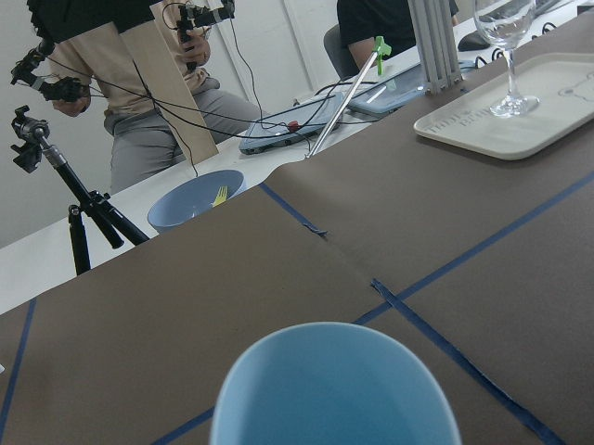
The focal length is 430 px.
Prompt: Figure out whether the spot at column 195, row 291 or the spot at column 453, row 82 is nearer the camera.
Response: The spot at column 195, row 291.

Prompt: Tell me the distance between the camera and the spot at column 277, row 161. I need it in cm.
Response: 108 centimetres.

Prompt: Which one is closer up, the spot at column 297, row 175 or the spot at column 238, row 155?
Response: The spot at column 297, row 175.

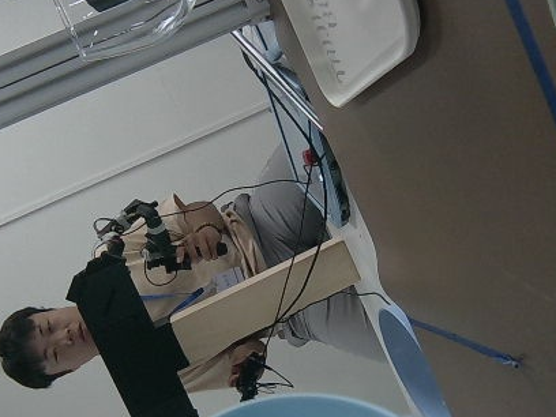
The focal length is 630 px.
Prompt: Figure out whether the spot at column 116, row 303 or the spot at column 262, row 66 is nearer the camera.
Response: The spot at column 262, row 66.

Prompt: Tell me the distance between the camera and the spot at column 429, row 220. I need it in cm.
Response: 52 centimetres.

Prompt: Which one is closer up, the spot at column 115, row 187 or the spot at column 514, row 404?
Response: The spot at column 514, row 404.

